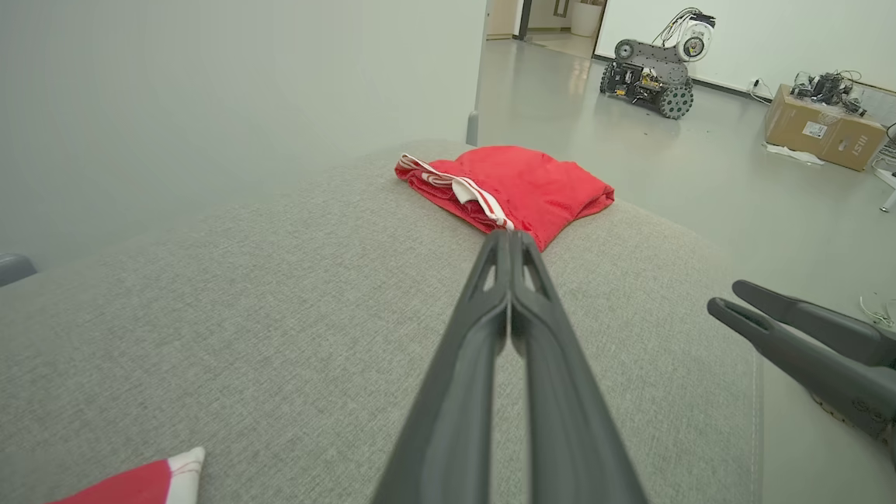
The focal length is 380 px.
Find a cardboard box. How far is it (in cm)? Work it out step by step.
Pixel: (809, 126)
Edges: (814, 154), (833, 106)
Apparent span = sqrt((833 - 814)**2 + (154 - 106)**2) = 52 px
True span ~ 25.7 cm
Distance = focal length * true span / apparent span = 380 * 25.7 / 52 = 187.8 cm
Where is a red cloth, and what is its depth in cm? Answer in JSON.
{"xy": [505, 186], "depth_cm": 38.4}
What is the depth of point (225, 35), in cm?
52.6
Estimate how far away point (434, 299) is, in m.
0.28
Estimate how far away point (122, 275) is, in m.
0.26
